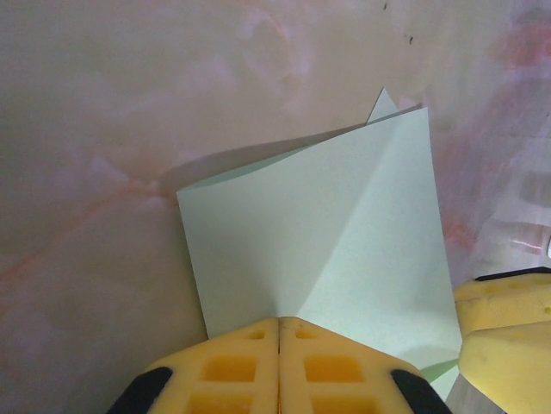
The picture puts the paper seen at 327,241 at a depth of 100 mm.
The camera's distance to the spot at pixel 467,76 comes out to 139 mm.
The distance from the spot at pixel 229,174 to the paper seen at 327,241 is 40 mm.
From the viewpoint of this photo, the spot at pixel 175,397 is 56 mm away.
